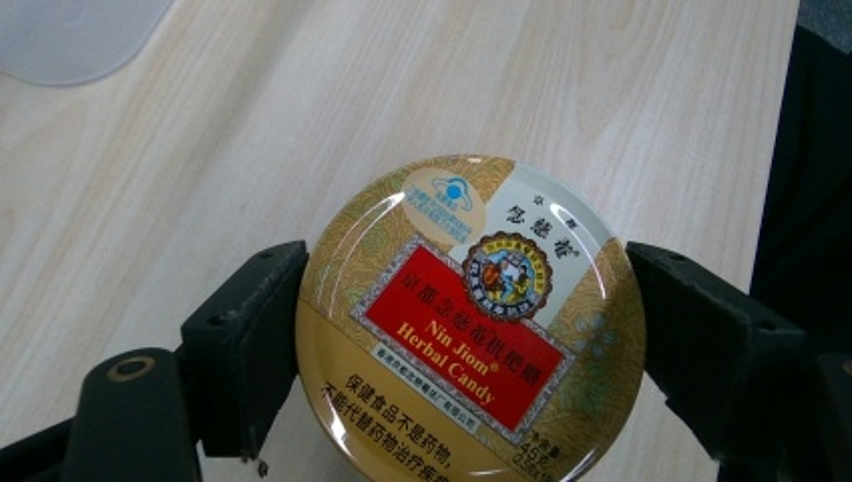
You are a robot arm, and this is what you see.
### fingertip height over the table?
3.1 cm

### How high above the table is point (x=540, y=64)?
0.0 cm

